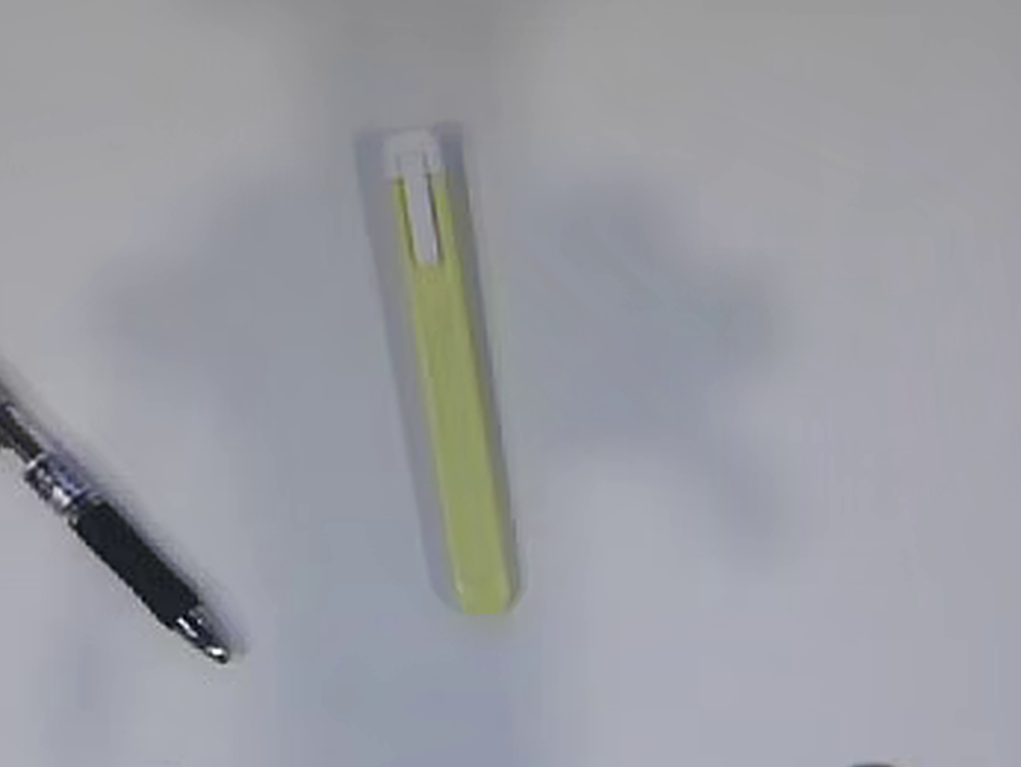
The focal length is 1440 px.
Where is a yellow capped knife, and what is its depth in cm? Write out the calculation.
Pixel: (455, 364)
Endpoints: (414, 134), (488, 612)
Size in pixels = sqrt((488 - 414)^2 + (612 - 134)^2) = 484 px
Physical size ≈ 12.7 cm
Distance = focal length * physical size / size in pixels = 1440 * 12.7 / 484 = 37.8 cm
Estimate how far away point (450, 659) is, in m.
0.380
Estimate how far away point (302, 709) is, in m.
0.383
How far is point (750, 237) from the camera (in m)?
0.379
